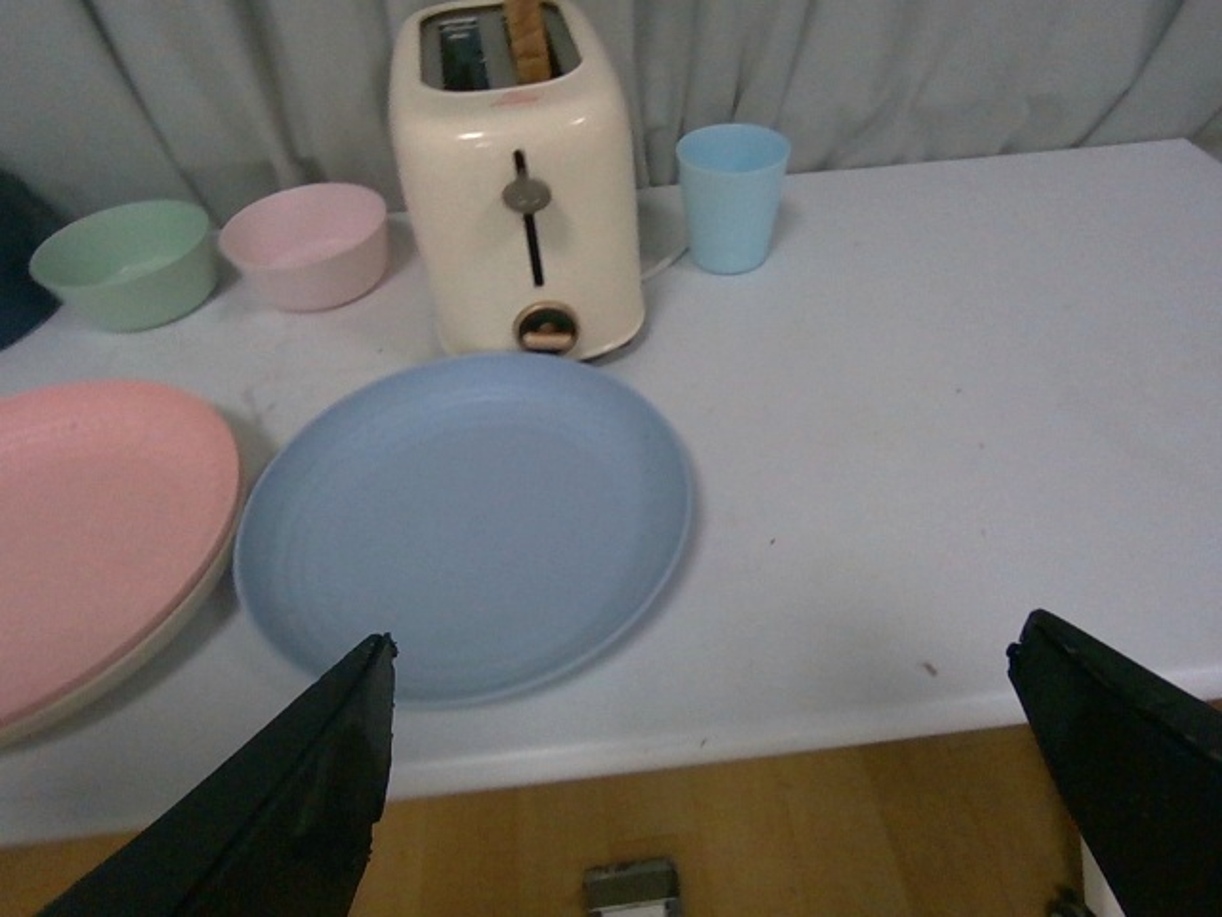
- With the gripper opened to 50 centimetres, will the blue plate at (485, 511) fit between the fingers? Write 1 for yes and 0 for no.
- 1
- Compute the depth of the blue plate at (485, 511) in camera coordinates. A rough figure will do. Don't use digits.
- forty-one centimetres
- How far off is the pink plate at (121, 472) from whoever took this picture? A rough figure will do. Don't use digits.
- forty-four centimetres
